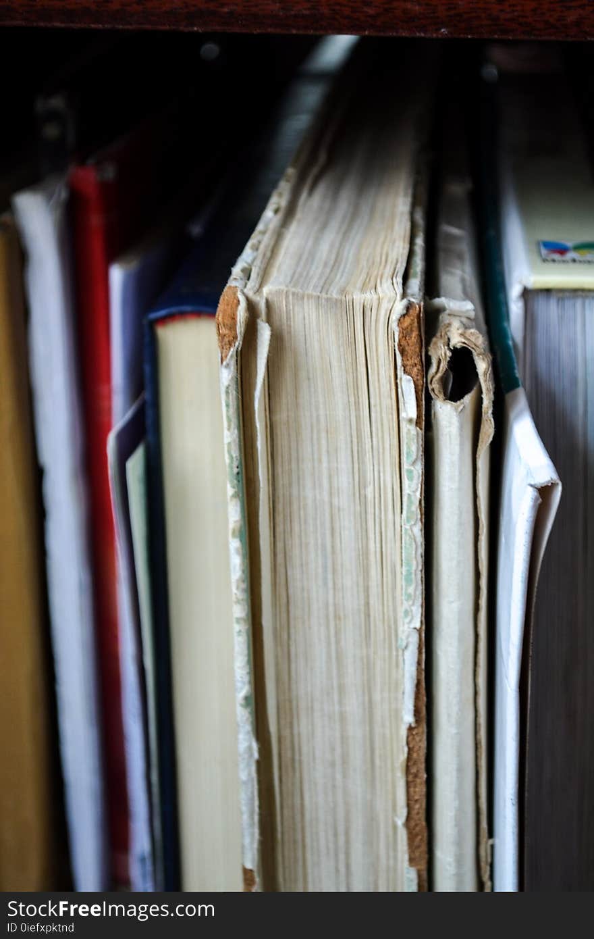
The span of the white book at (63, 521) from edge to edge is 0.4 in.
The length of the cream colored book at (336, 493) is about 7.6 in.
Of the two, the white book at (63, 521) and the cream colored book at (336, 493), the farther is the white book.
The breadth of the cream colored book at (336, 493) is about 1.7 in.
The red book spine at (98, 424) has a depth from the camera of 16.4 in.
